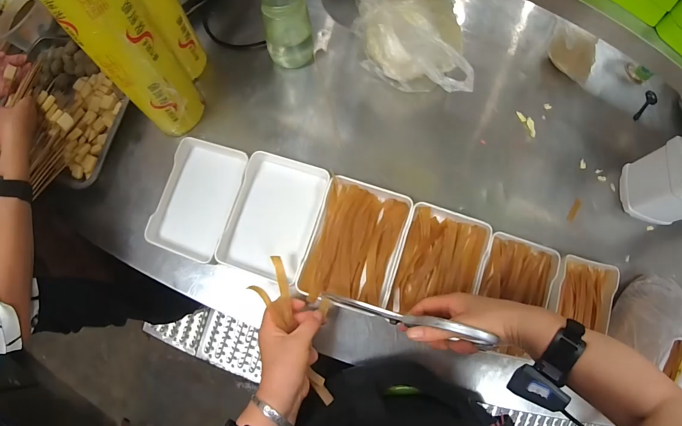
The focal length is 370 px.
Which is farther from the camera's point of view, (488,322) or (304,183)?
(304,183)

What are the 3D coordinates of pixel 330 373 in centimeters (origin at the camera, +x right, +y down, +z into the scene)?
(-1.5, 21.1, 45.4)

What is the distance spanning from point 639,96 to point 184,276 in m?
0.939

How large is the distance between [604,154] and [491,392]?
0.460 metres

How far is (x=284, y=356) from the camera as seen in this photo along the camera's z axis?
388 mm

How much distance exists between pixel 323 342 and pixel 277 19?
0.457 m

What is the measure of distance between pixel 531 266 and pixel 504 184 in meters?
0.133

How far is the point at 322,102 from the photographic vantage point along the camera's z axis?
1.853 ft

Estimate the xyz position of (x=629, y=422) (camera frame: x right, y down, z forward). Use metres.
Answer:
(0.281, 0.207, 0.235)

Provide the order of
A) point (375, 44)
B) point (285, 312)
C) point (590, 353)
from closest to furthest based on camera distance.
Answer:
point (590, 353) < point (285, 312) < point (375, 44)

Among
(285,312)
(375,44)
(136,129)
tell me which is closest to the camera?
(285,312)

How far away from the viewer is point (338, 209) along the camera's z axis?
1.655ft

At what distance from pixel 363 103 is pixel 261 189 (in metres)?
0.207

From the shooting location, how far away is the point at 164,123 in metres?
0.510

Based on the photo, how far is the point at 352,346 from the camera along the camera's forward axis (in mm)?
481

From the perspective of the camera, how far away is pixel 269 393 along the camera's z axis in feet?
1.186

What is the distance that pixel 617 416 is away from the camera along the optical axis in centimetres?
24.8

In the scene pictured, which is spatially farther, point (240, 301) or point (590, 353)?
point (240, 301)

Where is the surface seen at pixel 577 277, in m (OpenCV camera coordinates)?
(0.363, 0.099, 0.479)

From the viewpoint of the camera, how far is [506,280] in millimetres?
480

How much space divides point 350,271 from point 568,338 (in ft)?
0.945

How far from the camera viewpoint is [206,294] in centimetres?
50.2
